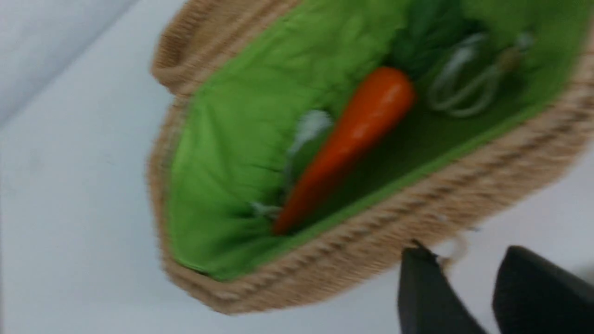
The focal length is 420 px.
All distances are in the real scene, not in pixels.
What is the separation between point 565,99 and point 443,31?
12.1cm

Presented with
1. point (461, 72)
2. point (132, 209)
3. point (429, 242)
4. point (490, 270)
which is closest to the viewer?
point (490, 270)

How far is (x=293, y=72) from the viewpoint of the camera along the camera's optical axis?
265 mm

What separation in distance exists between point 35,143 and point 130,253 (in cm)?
24.6

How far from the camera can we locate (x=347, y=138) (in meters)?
0.26

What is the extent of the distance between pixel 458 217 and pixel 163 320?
0.947 ft

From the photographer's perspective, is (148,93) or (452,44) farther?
(148,93)

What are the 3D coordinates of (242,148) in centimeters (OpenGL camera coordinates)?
(-3.9, 1.6, -28.4)

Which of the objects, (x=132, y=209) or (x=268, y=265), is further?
(x=132, y=209)

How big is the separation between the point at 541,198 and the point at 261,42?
200 millimetres

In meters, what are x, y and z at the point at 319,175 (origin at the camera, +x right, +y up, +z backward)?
(0.013, -0.002, -0.269)

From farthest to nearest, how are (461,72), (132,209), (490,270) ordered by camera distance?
(132,209)
(461,72)
(490,270)

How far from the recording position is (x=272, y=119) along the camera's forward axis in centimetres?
28.5

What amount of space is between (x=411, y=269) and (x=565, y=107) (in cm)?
10.3

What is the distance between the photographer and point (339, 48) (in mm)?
261

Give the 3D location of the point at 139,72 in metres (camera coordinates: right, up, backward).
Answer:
(-0.183, 0.113, -0.478)

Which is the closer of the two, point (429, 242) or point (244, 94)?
point (429, 242)

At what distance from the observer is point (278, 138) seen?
29.2 cm

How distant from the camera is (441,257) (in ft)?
0.92

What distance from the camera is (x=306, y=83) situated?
275 mm

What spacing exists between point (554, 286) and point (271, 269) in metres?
0.13

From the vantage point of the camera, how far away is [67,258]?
0.45 meters

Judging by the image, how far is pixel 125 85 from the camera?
1.591 ft
